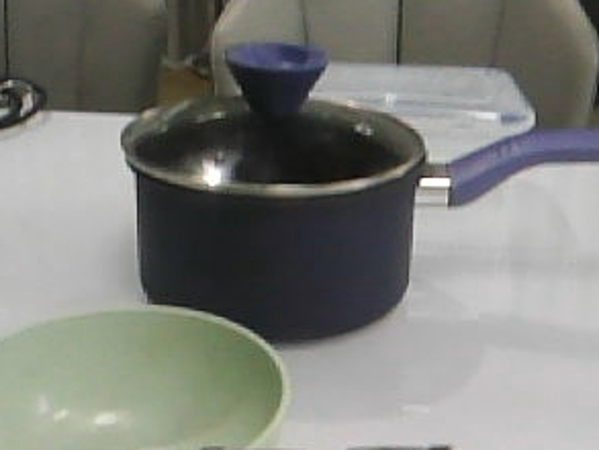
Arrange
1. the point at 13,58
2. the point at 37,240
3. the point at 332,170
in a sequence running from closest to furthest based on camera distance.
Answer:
the point at 332,170
the point at 37,240
the point at 13,58

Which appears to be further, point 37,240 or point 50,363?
point 37,240

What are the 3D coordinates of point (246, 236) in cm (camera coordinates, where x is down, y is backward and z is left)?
(0.6, -51.5, 2.7)

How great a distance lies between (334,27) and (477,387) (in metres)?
1.025

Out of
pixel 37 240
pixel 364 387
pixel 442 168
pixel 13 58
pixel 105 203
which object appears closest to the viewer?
pixel 364 387

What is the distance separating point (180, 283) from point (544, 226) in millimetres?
292

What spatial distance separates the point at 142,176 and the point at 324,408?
158 millimetres

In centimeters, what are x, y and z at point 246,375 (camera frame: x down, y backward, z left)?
(6.5, -43.6, 2.3)

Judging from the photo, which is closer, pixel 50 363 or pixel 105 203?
pixel 50 363

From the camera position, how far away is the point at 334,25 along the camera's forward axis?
146.5cm

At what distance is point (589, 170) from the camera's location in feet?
2.700

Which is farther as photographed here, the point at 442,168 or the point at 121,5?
the point at 121,5

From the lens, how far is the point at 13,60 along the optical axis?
1738 millimetres

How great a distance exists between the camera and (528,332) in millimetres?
565

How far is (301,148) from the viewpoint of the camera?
56.0 centimetres

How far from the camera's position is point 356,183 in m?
0.514

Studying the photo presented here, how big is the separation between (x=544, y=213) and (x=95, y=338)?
393 mm

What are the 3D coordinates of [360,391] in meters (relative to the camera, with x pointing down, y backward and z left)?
(0.084, -0.504, -0.031)

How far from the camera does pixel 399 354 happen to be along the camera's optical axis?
0.540 m

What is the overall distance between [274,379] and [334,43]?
3.623ft

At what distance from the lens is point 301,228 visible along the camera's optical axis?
20.18 inches

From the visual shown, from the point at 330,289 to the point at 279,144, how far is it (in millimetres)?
89

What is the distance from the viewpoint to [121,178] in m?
0.784
